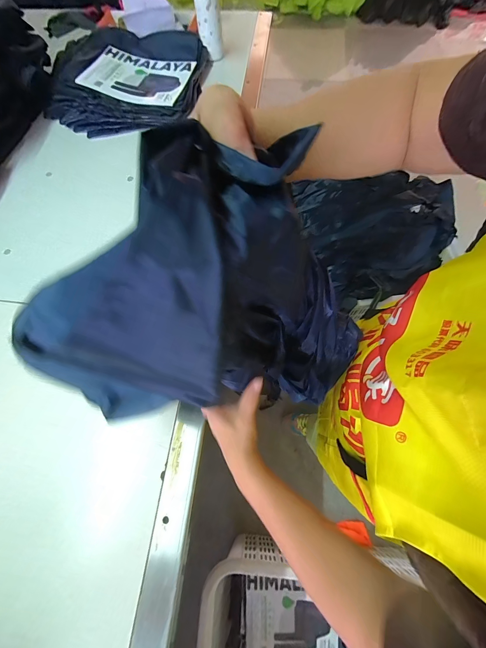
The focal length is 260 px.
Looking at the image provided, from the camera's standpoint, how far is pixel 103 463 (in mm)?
508

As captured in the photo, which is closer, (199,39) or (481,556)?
(481,556)

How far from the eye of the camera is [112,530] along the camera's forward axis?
43.7cm

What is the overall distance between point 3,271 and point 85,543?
563 millimetres

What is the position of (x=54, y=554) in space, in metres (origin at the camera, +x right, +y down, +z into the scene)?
(-0.290, 0.354, 0.401)

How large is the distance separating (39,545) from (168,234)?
1.829ft

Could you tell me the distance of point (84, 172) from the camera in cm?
67.6

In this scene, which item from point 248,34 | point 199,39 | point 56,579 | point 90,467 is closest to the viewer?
point 56,579

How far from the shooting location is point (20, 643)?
13.59 inches

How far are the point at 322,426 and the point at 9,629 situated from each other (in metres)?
0.616

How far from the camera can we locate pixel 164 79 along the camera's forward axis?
762 millimetres

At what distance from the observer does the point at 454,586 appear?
6.40 inches

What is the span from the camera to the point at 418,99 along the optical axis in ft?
0.807

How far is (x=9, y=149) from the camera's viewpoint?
2.357ft

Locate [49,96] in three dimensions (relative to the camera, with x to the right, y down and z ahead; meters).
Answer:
(-0.548, -0.645, 0.739)

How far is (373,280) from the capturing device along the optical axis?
93.7 centimetres

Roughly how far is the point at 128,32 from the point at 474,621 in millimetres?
1333

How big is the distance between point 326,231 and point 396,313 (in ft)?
2.678

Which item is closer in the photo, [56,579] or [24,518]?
[56,579]

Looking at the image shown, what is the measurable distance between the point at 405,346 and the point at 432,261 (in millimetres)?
1079

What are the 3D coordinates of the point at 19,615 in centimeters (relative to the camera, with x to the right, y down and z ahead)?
(-30.5, 39.9, 35.6)

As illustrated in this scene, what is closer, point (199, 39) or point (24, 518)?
point (24, 518)

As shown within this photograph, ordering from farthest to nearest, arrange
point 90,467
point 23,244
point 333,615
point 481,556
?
point 23,244 > point 90,467 > point 333,615 > point 481,556
